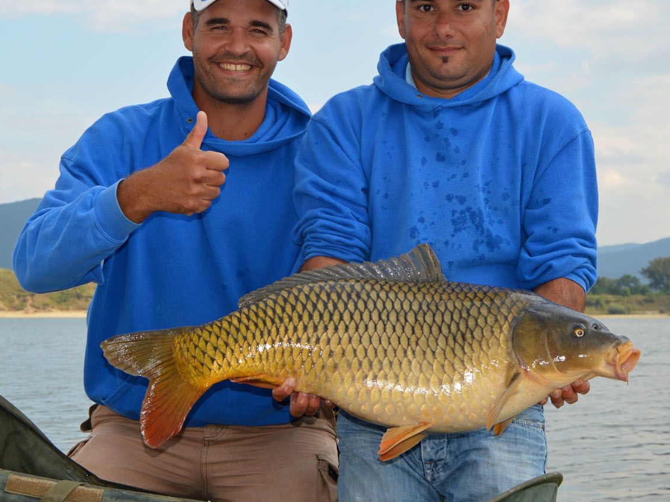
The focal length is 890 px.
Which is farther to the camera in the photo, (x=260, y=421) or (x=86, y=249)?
(x=260, y=421)

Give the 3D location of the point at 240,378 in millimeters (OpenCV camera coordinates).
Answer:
(-292, 396, 2742)

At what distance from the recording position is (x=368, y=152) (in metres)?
3.30

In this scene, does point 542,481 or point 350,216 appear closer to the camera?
point 542,481

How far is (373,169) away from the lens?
3.25 metres

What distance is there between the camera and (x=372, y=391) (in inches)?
103

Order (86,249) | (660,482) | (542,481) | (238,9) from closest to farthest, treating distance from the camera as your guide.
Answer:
1. (542,481)
2. (86,249)
3. (238,9)
4. (660,482)

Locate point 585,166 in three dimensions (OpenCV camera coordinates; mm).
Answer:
(896, -304, 3205)

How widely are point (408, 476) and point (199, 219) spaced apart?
149cm

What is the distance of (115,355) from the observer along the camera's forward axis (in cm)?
282

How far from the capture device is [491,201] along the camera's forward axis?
315 cm

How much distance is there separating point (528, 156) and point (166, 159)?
1.27 metres

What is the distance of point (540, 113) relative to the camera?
3.22m

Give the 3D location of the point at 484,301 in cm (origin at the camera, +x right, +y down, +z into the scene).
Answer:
(44, 15, 263)

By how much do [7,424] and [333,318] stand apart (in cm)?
145

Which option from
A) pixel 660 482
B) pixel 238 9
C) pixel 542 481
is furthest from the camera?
pixel 660 482

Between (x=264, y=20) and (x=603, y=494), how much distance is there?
21.0ft

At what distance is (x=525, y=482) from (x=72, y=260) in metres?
1.73

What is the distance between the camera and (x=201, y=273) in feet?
12.5

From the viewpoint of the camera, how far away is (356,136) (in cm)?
334

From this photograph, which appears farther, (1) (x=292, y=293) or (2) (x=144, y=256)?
(2) (x=144, y=256)

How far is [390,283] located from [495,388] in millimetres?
431

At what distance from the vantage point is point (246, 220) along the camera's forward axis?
3.82 m
